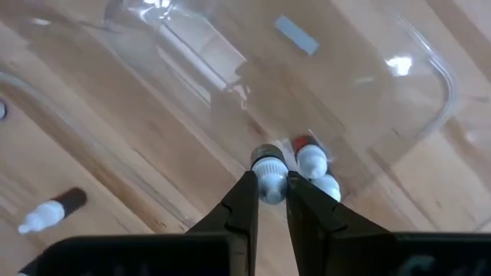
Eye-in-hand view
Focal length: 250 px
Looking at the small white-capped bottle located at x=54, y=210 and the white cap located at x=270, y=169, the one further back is the small white-capped bottle.
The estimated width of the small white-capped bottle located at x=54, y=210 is 17 mm.
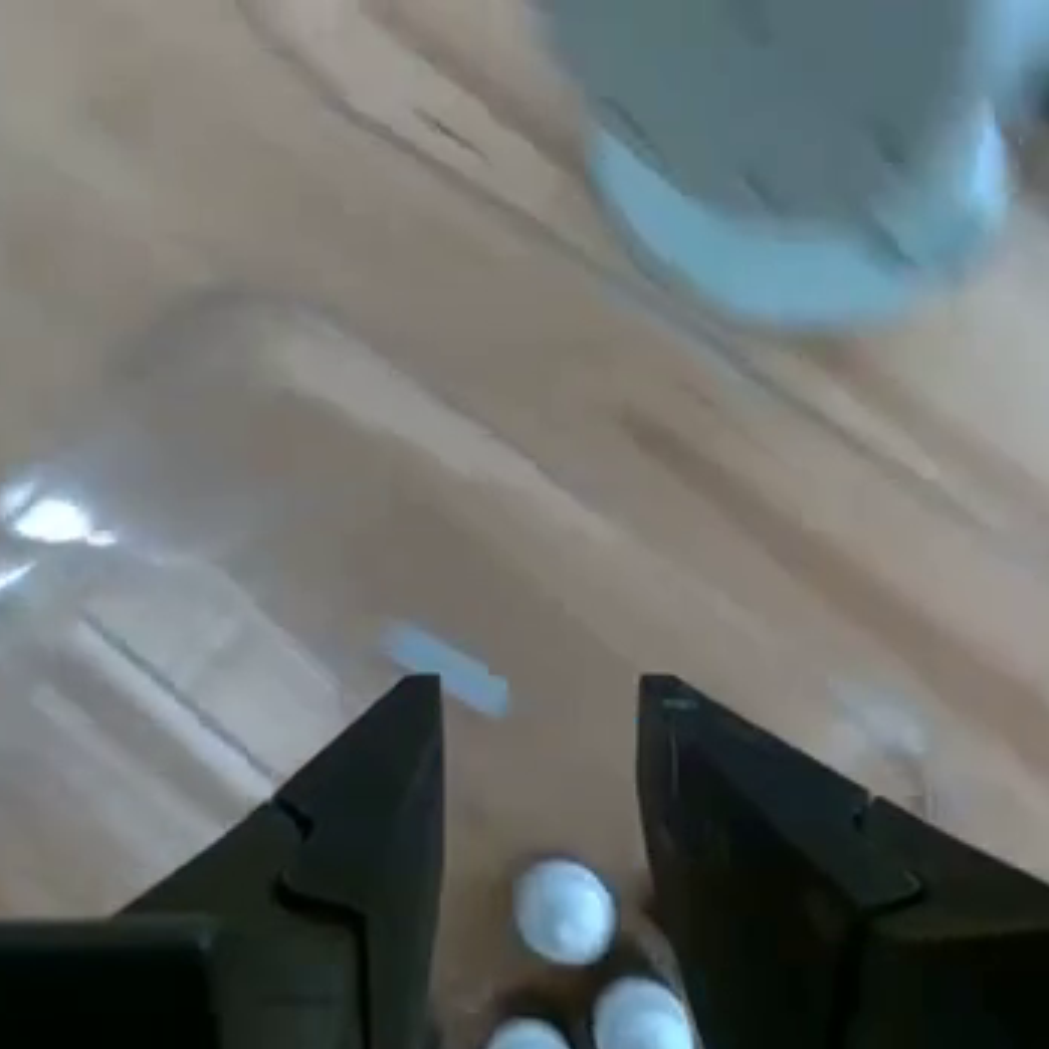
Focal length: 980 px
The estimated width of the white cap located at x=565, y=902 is 21 mm.
